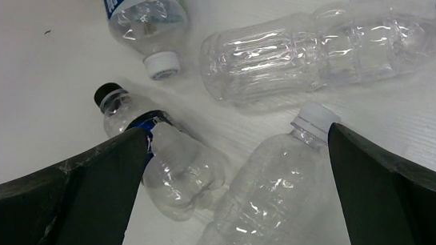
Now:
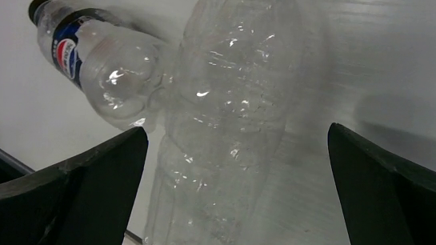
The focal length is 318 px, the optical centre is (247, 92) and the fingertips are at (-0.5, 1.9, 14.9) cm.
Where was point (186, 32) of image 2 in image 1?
[250, 161]
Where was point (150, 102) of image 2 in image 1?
[198, 199]
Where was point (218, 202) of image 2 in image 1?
out of view
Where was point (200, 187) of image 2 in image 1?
out of view
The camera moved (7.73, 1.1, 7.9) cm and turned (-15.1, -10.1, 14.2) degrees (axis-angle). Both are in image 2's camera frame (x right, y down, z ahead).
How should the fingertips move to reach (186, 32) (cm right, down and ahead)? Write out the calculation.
In image 1: (250, 161)
Lens distortion: small
With the camera's turn undone = (250, 161) rotated by (15.1, 10.1, -14.2) degrees = (312, 67)
Shift in x = 312 - 186 = 126 px
Pixels from centre = 312 - 247 = 65 px
Depth = (focal length * move right - pixels from centre * move ahead) / shift = (318 * 7.73 - 65 * 7.9) / 126 = (2458.14 - 513.5) / 126 = 1944.64 / 126 = 15.4 cm
Right of the camera = (x - centre x) * depth / focal length = (186 - 247) * 15.4 / 318 = -3.0 cm
Down from the camera = (y - centre y) * depth / focal length = (32 - 92) * 15.4 / 318 = -2.9 cm
Offset = (right, down, depth) - fingertips = (-3.0, -2.9, 15.4) - (-0.5, 1.9, 14.9) = (-2.5, -4.8, 0.5) cm
Would closing now pinch that exact spot? no
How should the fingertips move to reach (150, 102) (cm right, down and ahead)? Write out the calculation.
In image 1: (198, 199)
Lens distortion: small
With the camera's turn undone = (198, 199) rotated by (15.1, 10.1, -14.2) degrees = (271, 113)
Shift in x = 271 - 150 = 121 px
Pixels from centre = 271 - 247 = 24 px
Depth = (focal length * move right - pixels from centre * move ahead) / shift = (318 * 7.73 - 24 * 7.9) / 121 = (2458.14 - 189.6) / 121 = 2268.54 / 121 = 18.7 cm
Right of the camera = (x - centre x) * depth / focal length = (150 - 247) * 18.7 / 318 = -5.7 cm
Down from the camera = (y - centre y) * depth / focal length = (102 - 92) * 18.7 / 318 = 0.6 cm
Offset = (right, down, depth) - fingertips = (-5.7, 0.6, 18.7) - (-0.5, 1.9, 14.9) = (-5.2, -1.3, 3.8) cm
Would closing now pinch that exact spot? no
